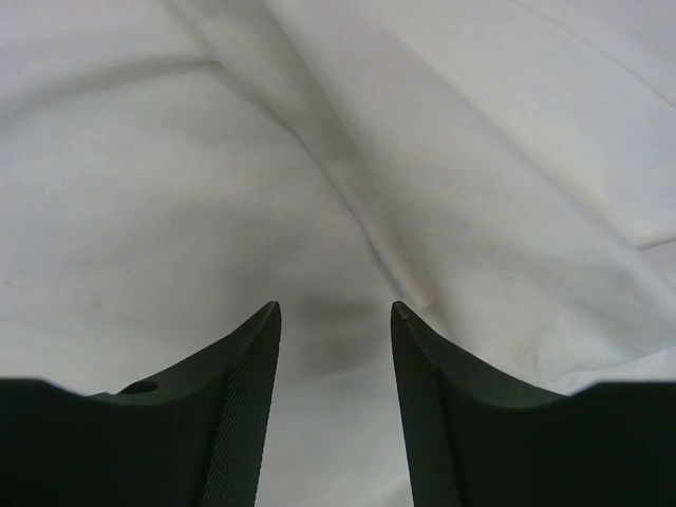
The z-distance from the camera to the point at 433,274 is 16 centimeters.
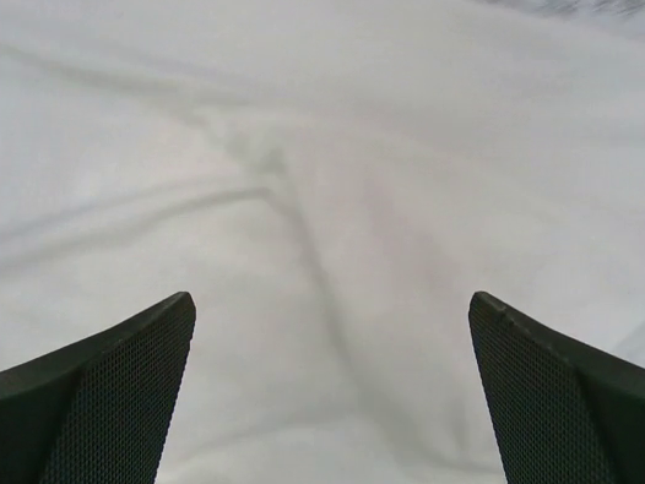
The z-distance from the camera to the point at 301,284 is 27 centimeters.
